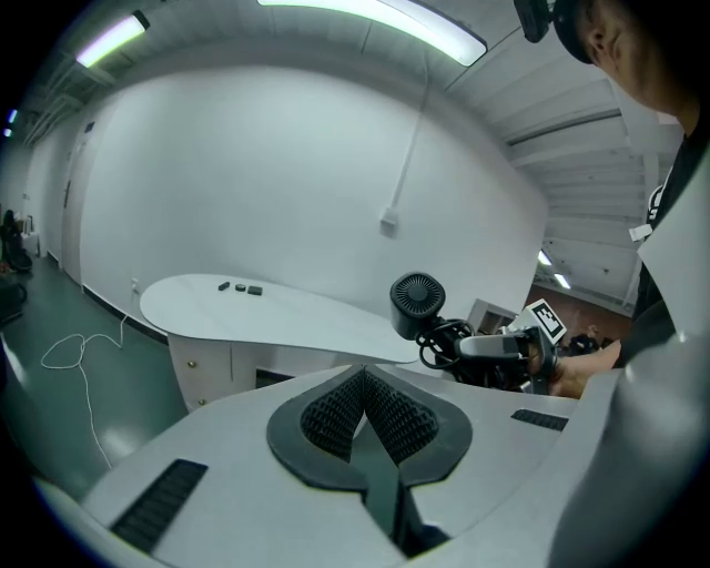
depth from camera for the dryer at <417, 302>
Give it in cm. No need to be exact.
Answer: It's 21 cm away.
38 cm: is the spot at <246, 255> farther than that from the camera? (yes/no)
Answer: yes
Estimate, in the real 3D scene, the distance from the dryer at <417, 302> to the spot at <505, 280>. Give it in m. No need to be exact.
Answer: The distance is about 1.76 m.
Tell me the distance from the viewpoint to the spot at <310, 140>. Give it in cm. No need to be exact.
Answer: About 79 cm from the camera.
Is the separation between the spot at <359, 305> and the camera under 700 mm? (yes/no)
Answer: no
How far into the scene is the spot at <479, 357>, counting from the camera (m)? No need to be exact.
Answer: Depth: 0.14 m.
